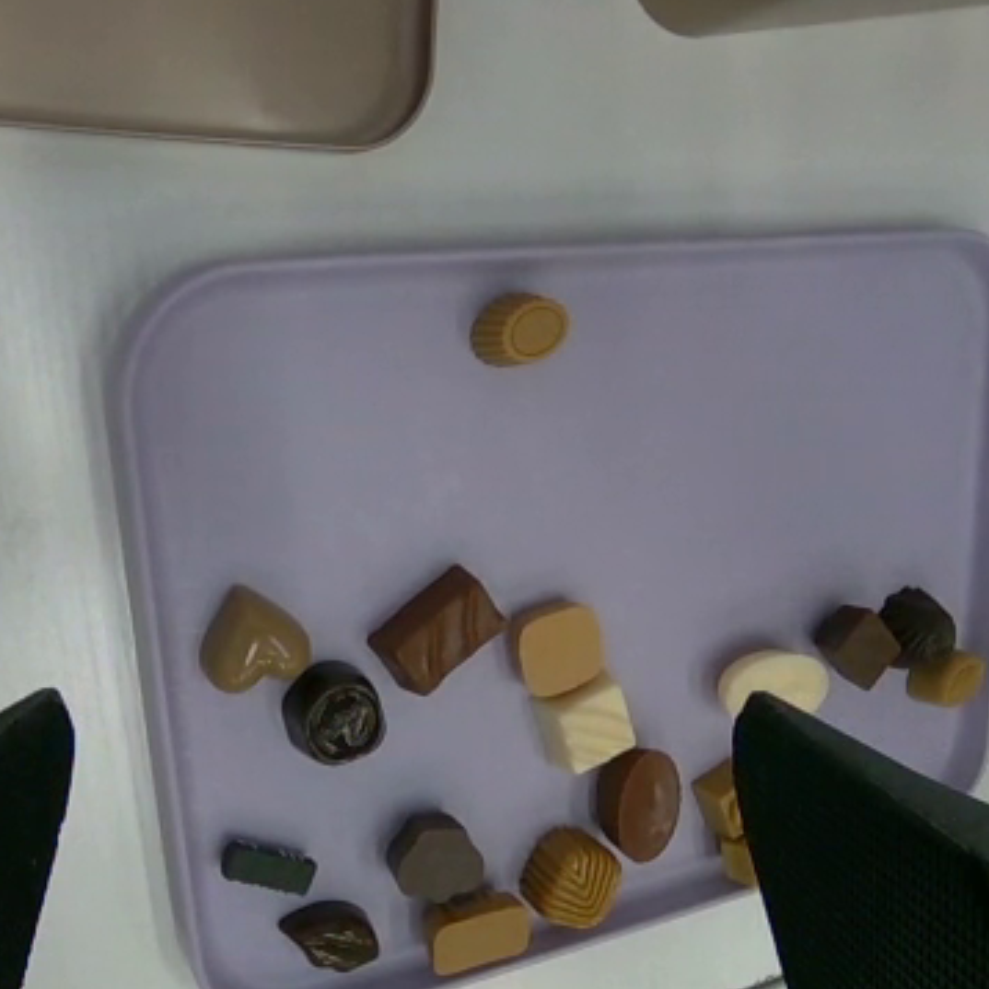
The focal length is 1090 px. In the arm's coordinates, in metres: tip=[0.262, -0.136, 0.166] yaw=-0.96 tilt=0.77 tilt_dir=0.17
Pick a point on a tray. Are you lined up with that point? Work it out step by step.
Tray: at (236, 29)
Where the gripper would land if lowered straight down: (186, 553)
Offset right in the picture ≈ 0.017 m
Offset up in the picture ≈ 0.129 m
Picture right, in the arm's axes = (cos(yaw), sin(yaw)) = (cos(-0.96), sin(-0.96)) = (0.574, -0.819)
Picture up, in the arm's axes = (-sin(yaw), cos(yaw)) = (0.819, 0.574)
Move = offset right × picture right + offset up × picture up = 0.017 × (0.574, -0.819) + 0.129 × (0.819, 0.574) = (0.115, 0.060) m
Target = tip + move = (0.262, -0.136) + (0.115, 0.060) = (0.377, -0.076) m
Length of the move = √(0.115² + 0.060²) = 0.130 m
Lined up (within 0.02 m)? 0.130 ≥ 0.02, so no
